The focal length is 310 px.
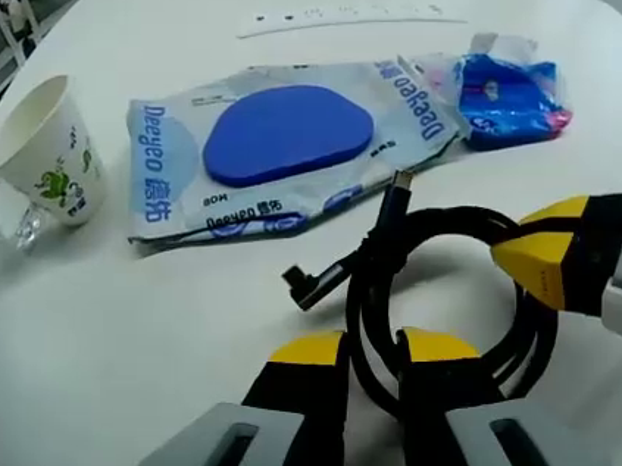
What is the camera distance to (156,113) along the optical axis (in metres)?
0.188

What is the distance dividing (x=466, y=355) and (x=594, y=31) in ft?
2.749

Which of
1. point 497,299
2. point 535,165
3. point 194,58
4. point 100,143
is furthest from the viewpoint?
point 194,58

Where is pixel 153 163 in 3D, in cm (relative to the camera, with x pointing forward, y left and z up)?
(17.3, 9.9, 3.9)

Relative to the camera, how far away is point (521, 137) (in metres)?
0.193

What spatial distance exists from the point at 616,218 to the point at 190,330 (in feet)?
0.666

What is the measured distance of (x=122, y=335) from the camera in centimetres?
14.5

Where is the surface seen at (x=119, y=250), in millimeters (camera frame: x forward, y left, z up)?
(168, 120, -14)

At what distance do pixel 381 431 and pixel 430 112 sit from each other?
0.193m

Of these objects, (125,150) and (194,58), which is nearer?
(125,150)

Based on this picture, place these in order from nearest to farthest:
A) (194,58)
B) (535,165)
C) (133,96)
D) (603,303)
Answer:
(603,303) < (535,165) < (133,96) < (194,58)

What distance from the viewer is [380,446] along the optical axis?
120 millimetres

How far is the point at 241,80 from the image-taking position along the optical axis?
0.210m

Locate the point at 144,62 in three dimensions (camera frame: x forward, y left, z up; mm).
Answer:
(262, 187, 171)

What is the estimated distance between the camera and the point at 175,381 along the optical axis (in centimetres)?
13.6

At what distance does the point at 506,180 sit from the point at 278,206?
0.155 metres

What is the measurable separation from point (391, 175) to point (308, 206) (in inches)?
2.05

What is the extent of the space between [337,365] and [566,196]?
0.215 m

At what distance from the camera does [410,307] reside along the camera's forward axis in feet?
0.493

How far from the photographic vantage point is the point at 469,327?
143mm

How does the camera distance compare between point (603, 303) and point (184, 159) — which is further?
point (184, 159)

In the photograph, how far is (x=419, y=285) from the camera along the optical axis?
0.508ft

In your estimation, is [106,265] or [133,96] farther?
[133,96]
